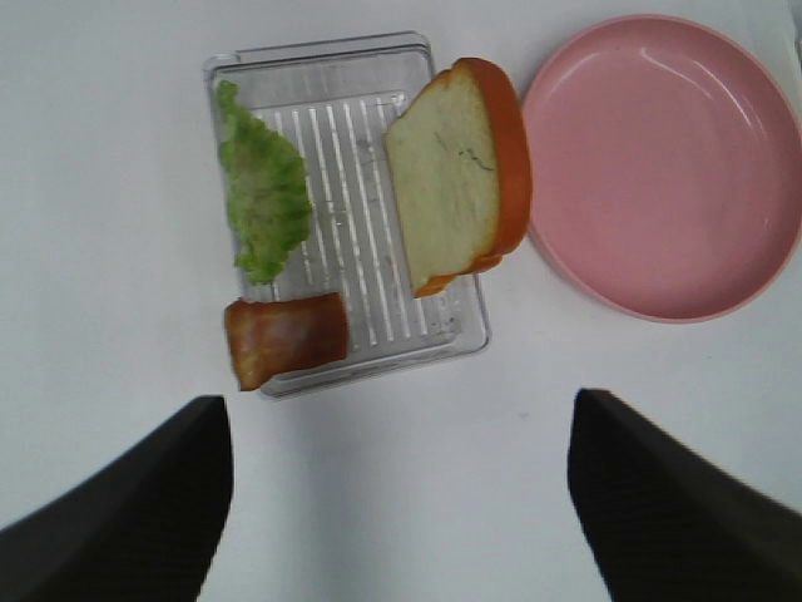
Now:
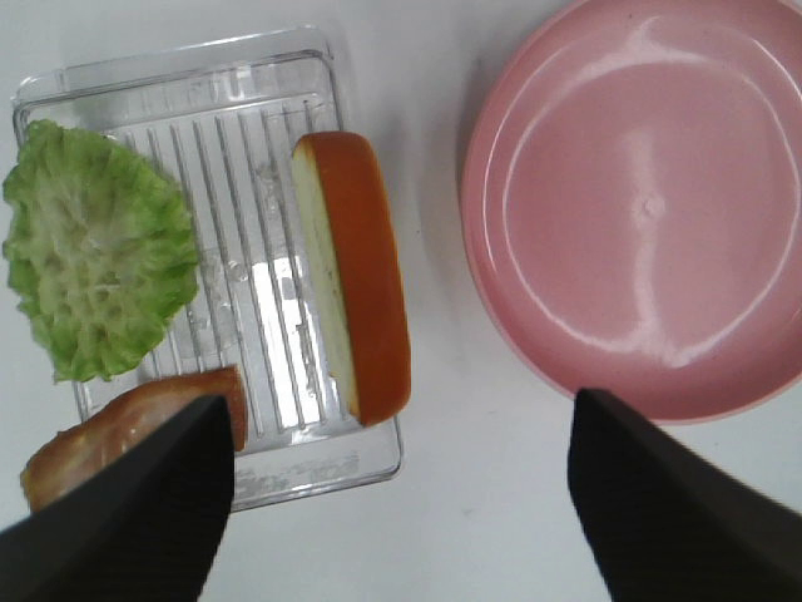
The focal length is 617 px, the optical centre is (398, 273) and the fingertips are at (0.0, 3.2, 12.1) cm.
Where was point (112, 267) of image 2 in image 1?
[253, 205]
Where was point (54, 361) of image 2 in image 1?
[234, 250]
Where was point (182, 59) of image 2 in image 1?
[318, 53]
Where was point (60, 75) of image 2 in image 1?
[237, 55]
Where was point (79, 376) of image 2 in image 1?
[247, 269]
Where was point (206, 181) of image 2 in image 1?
[321, 150]
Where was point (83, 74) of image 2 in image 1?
[251, 56]
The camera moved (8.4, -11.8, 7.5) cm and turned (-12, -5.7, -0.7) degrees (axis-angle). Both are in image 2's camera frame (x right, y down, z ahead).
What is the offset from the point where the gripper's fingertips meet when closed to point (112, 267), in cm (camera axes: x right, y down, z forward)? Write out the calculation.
Match in image 1: (253, 205)
Lens distortion: small
Without the rotation = (253, 205) rotated by (12, 5.7, 0.7) degrees = (313, 70)
Shift in x = 313 - 112 = 201 px
Pixels from centre = 313 - 398 = -85 px
Depth = (focal length * move right - pixels from centre * move ahead) / shift = (617 * 8.4 - (-85) * 7.5) / 201 = (5182.8 - (-637.5)) / 201 = 5820.3 / 201 = 29.0 cm
Right of the camera = (x - centre x) * depth / focal length = (112 - 398) * 29.0 / 617 = -13.4 cm
Down from the camera = (y - centre y) * depth / focal length = (267 - 273) * 29.0 / 617 = -0.3 cm
From the fingertips = (right, down, depth) - fingertips = (-13.4, -0.3, 29.0) - (0.0, 3.2, 12.1) = (-13.4, -3.5, 16.9) cm
Between the fingers? no
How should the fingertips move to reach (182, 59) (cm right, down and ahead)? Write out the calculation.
Match in image 1: (318, 53)
Lens distortion: small
Without the rotation = (318, 53) rotated by (12, 5.7, 0.7) degrees = (379, -105)
Shift in x = 379 - 182 = 197 px
Pixels from centre = 379 - 398 = -19 px
Depth = (focal length * move right - pixels from centre * move ahead) / shift = (617 * 8.4 - (-19) * 7.5) / 197 = (5182.8 - (-142.5)) / 197 = 5325.3 / 197 = 27.0 cm
Right of the camera = (x - centre x) * depth / focal length = (182 - 398) * 27.0 / 617 = -9.5 cm
Down from the camera = (y - centre y) * depth / focal length = (59 - 273) * 27.0 / 617 = -9.4 cm
From the fingertips = (right, down, depth) - fingertips = (-9.5, -9.4, 27.0) - (0.0, 3.2, 12.1) = (-9.5, -12.6, 14.9) cm
Between the fingers? no
